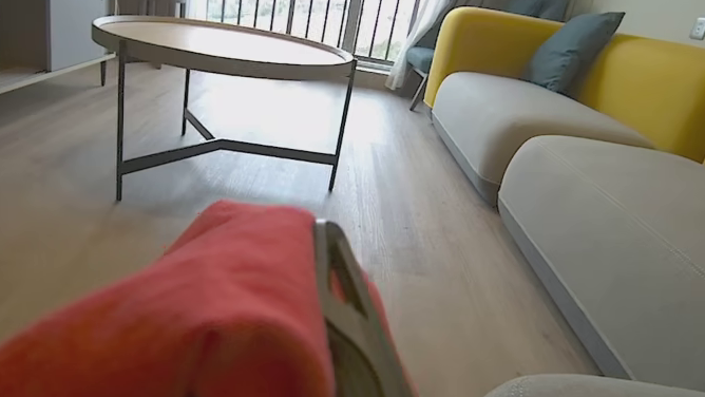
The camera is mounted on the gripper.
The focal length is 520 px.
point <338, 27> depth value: 3.828 m.
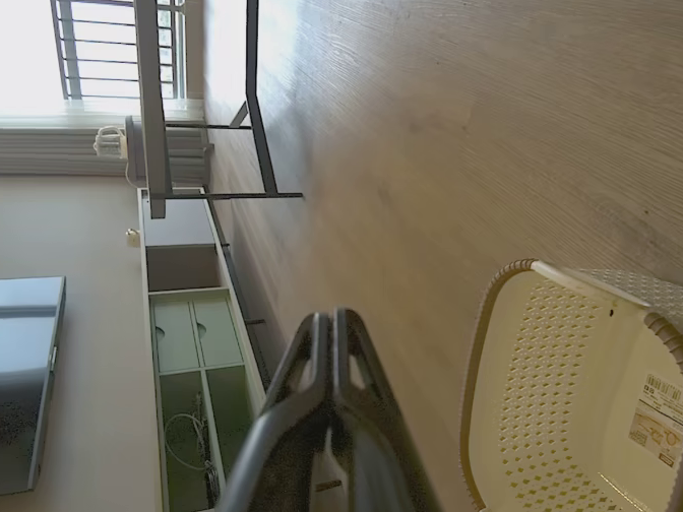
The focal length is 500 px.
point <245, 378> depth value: 1.723 m.
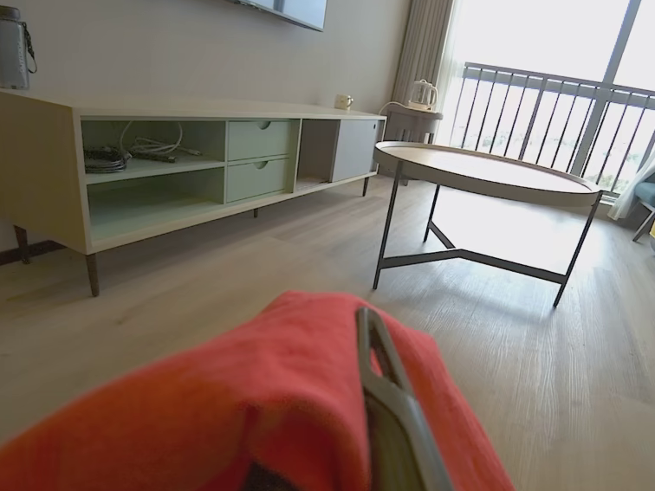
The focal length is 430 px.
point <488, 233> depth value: 2.237 m.
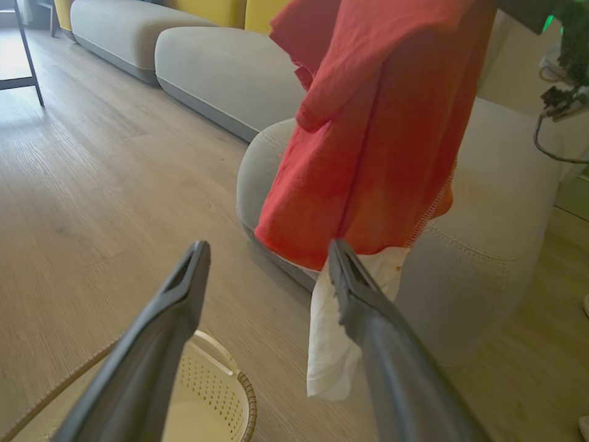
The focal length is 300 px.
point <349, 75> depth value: 0.171 m.
